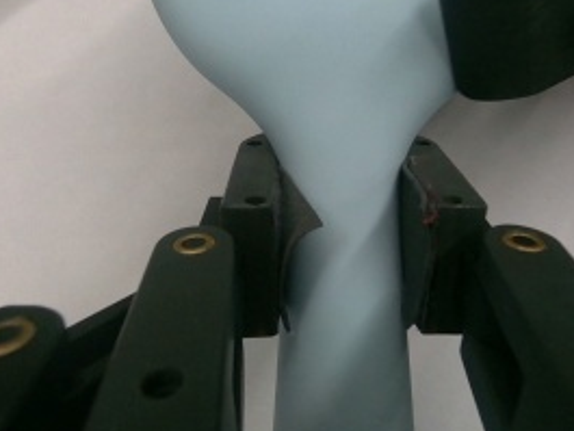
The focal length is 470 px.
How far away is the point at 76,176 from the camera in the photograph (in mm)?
170

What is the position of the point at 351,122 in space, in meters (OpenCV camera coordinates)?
(0.011, -0.016, 0.079)

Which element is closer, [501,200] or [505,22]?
[505,22]

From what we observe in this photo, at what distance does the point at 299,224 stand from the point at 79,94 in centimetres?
13.8

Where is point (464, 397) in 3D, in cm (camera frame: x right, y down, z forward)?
(5.4, 5.5, 14.2)

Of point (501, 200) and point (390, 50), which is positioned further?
point (501, 200)

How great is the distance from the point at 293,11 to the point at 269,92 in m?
0.01

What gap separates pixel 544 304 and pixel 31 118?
0.597 ft

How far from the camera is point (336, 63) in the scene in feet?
0.25

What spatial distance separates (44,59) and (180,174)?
0.08m

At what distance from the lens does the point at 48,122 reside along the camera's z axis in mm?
178

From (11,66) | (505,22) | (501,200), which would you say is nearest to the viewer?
(505,22)

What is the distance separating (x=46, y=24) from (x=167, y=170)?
0.09 metres

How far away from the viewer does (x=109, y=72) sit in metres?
0.19

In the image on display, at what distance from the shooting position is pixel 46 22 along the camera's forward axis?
19.6cm

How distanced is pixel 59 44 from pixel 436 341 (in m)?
0.18

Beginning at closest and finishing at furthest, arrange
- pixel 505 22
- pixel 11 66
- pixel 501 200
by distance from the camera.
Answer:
pixel 505 22
pixel 501 200
pixel 11 66

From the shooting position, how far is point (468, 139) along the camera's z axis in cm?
17.6

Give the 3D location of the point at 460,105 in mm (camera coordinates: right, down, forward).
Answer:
(69, -44, 182)

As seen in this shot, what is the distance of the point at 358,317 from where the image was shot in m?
0.09

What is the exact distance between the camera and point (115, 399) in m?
0.05

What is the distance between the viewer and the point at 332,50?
0.247ft
